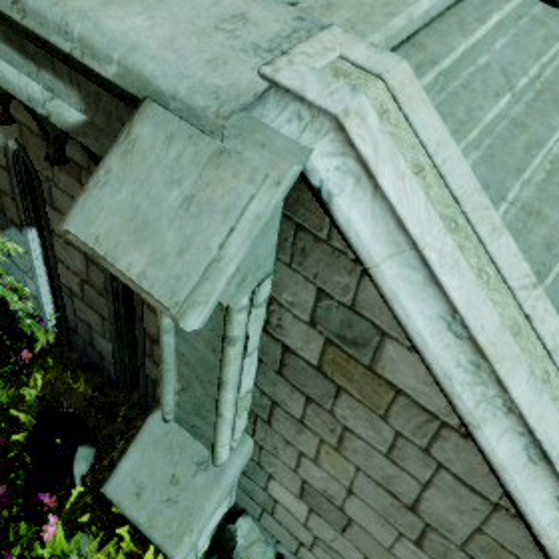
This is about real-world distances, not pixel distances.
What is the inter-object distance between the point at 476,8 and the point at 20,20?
2.24 metres

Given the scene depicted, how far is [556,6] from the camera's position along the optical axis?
12.2ft

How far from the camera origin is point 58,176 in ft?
13.7

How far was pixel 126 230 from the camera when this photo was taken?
2.34 metres

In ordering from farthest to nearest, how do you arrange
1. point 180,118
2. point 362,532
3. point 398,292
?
point 362,532 → point 398,292 → point 180,118

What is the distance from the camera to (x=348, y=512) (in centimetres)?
382

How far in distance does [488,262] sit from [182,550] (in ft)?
8.69

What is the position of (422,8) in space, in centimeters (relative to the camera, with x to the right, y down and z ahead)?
(68, -129, 283)

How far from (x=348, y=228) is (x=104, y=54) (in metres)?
1.15

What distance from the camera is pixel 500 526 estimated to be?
292 cm

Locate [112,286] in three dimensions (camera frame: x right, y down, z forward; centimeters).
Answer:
(-118, 0, 469)

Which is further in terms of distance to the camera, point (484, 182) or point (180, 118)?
point (484, 182)

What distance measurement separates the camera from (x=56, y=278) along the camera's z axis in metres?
5.29

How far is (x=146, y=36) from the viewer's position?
2.40 metres

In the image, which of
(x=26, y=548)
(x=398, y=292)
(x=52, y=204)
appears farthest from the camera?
(x=26, y=548)

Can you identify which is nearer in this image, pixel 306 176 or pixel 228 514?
pixel 306 176

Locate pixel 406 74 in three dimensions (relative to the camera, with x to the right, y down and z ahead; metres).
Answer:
(0.50, -0.82, 2.41)

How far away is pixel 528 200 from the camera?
328 cm

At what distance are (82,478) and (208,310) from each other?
3544mm

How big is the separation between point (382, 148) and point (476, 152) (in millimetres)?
1072

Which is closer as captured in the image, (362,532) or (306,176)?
(306,176)

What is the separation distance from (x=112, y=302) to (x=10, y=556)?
5.33 ft

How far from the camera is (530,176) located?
11.0ft
